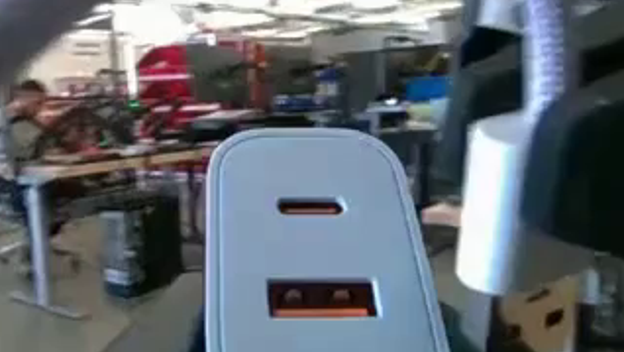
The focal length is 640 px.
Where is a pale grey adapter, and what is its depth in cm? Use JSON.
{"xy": [326, 337], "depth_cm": 7.1}
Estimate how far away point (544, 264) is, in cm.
6.2
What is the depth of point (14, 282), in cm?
384.1
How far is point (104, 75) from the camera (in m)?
4.479
